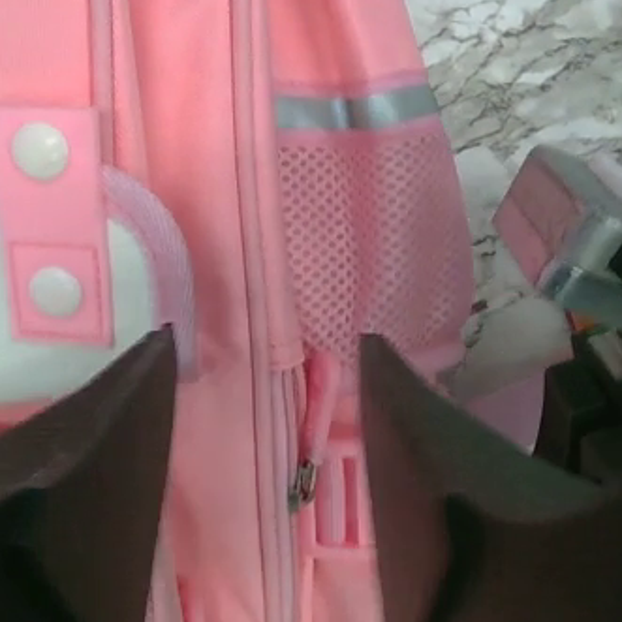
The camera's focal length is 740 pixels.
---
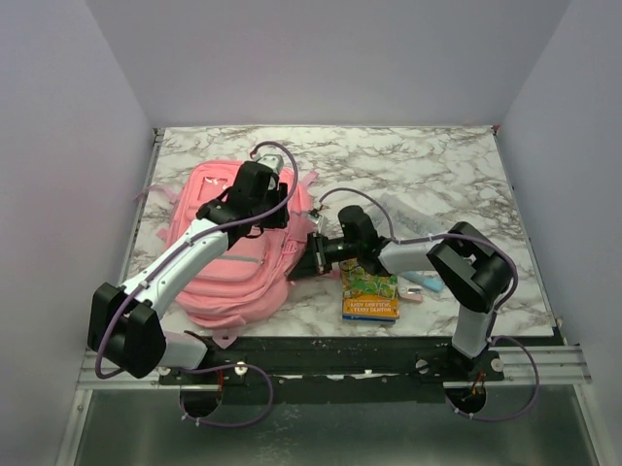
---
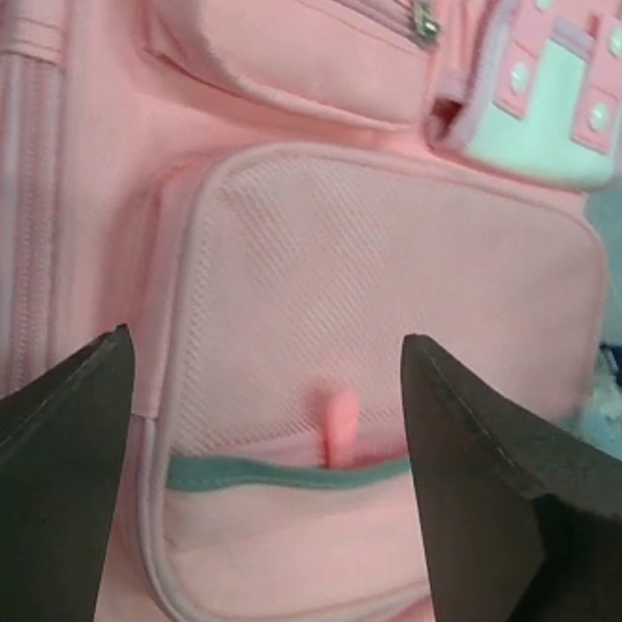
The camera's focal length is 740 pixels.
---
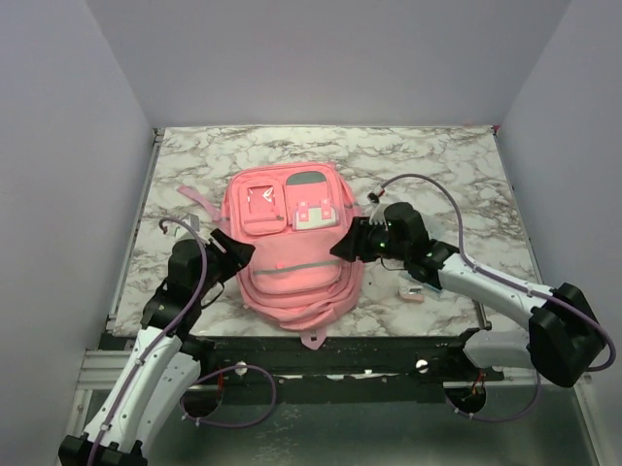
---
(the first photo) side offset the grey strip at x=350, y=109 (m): right 0.019
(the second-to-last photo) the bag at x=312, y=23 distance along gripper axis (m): 0.096
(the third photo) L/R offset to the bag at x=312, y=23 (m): right 0.011
